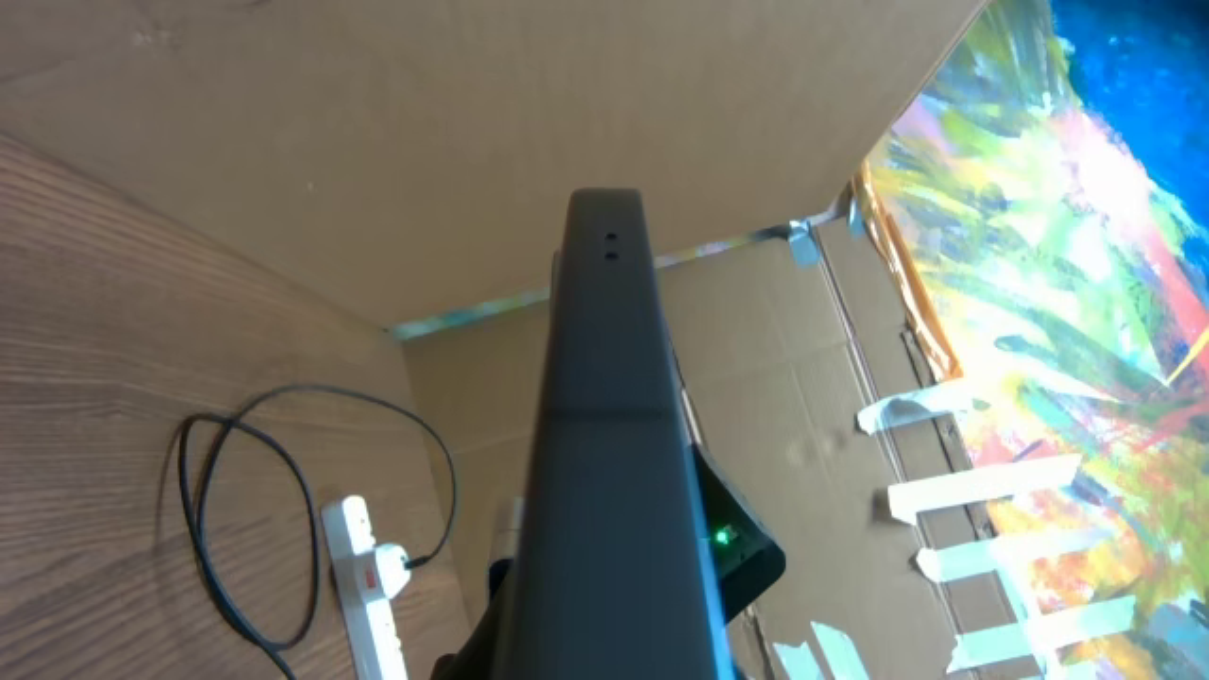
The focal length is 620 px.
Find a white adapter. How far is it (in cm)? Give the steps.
Location: (367, 565)
Endpoints: (338, 596), (407, 581)
Apparent size = √((407 − 338)² + (596 − 581)²) = 71 px
Real size ≈ 6.6 cm
Depth = focal length × real size / apparent size = 620 × 6.6 / 71 = 57.6 cm
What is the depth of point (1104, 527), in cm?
95.8
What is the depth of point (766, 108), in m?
0.594
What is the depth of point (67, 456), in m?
0.347
